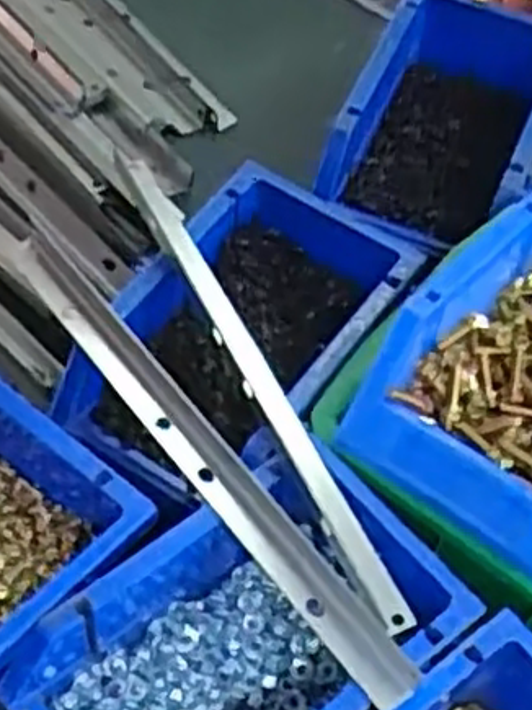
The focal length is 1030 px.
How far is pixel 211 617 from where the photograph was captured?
1.402 ft

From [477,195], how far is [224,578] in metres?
0.259

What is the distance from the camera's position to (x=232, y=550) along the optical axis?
43.7cm

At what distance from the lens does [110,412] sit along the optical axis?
458 mm

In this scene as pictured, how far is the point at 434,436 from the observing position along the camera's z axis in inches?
15.73

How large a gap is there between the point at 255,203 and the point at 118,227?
0.083m

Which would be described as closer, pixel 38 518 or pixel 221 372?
pixel 38 518

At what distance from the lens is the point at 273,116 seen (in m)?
0.894

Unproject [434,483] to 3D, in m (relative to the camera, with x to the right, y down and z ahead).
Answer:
(0.065, 0.050, 0.399)

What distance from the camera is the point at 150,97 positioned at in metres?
0.642

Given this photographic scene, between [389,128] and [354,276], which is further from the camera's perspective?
[389,128]

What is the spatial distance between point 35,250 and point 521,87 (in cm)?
30.9

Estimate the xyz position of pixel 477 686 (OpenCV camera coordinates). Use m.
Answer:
(0.084, 0.132, 0.404)

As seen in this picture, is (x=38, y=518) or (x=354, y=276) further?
(x=354, y=276)

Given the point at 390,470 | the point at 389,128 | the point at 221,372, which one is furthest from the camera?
the point at 389,128

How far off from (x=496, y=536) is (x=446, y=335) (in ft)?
0.276

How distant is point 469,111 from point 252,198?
175 millimetres

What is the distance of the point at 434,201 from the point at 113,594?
29.2cm

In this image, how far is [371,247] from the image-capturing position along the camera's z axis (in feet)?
1.639

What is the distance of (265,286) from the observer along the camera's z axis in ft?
1.653

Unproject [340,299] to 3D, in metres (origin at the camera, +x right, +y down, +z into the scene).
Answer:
(0.035, -0.026, 0.500)

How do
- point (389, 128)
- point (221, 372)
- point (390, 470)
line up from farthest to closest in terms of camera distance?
1. point (389, 128)
2. point (221, 372)
3. point (390, 470)

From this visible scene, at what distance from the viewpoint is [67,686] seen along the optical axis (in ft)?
1.307
